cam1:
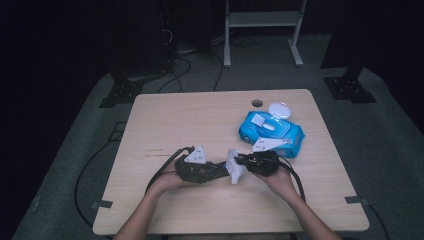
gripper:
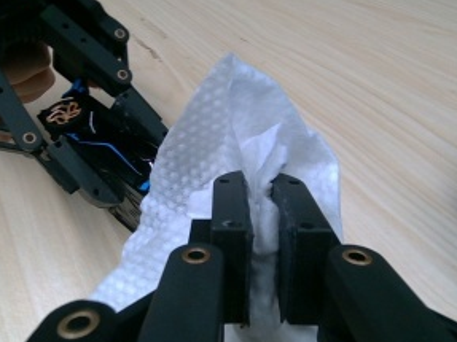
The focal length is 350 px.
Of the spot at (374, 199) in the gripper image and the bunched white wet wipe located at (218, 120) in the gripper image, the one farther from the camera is the spot at (374, 199) in the gripper image.
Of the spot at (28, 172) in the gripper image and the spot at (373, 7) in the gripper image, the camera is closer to the spot at (28, 172) in the gripper image.
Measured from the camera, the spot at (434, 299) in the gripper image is 0.16 m away.
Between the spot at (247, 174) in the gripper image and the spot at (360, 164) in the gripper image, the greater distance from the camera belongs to the spot at (360, 164) in the gripper image.
